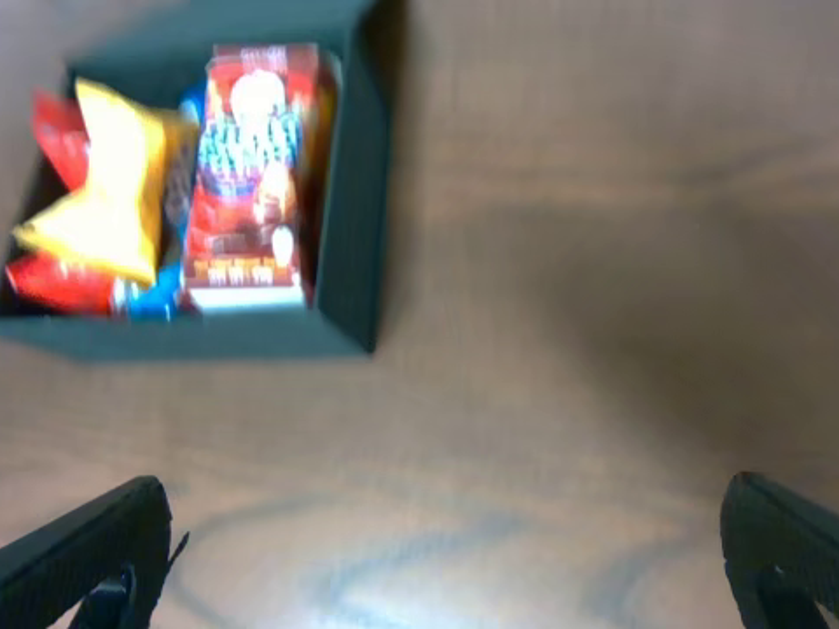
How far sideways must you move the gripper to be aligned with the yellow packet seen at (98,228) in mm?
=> 173 mm to the left
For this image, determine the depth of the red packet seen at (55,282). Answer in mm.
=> approx. 312 mm
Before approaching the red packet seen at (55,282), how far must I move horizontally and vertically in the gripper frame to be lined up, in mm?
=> 213 mm to the left / 43 mm down
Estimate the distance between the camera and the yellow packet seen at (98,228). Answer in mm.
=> approx. 286 mm
